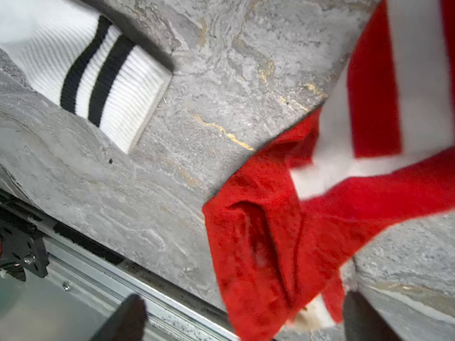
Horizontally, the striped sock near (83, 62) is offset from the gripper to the left.
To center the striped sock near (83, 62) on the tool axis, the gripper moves 3.9 in left and 1.7 in up.
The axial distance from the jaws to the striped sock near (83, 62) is 4.7 in.
